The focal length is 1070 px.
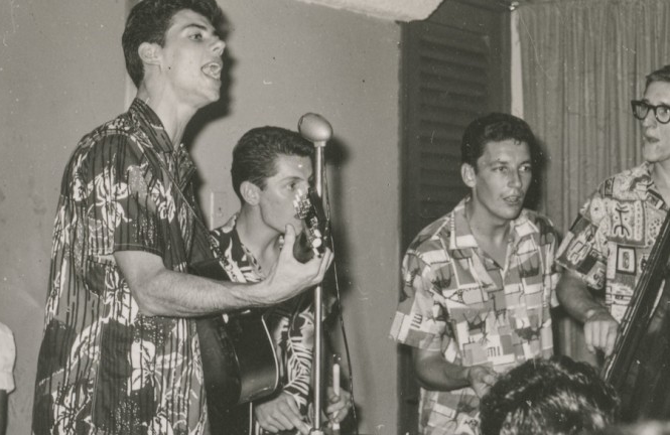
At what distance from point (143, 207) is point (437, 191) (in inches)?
109

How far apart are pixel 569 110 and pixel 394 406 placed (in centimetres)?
177

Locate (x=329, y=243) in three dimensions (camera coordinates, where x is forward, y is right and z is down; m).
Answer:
(2.52, -0.01, 0.06)

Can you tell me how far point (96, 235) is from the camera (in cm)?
267

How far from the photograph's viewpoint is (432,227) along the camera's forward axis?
12.5ft

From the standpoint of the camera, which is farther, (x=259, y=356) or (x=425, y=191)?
(x=425, y=191)

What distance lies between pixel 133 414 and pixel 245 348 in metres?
0.53

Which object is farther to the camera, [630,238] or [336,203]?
[336,203]

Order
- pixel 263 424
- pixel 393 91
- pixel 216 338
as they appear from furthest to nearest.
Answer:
pixel 393 91
pixel 263 424
pixel 216 338

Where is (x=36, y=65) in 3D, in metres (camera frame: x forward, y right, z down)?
(4.32, -1.18, -0.60)

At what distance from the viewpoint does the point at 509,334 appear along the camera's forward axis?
3.68 meters

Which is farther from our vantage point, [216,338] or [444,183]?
[444,183]

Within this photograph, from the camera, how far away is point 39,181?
14.1ft

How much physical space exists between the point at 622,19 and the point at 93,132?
343 centimetres

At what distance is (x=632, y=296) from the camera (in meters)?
3.49

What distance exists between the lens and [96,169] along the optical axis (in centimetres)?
269

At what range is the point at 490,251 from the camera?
377cm

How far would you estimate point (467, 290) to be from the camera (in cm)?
367

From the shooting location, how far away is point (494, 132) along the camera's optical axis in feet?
12.5

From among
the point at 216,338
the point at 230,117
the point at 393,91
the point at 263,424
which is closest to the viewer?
the point at 216,338

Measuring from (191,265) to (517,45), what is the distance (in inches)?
128

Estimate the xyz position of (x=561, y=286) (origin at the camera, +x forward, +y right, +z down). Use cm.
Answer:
(382, 81, 25)

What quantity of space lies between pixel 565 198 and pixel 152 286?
3.35 metres
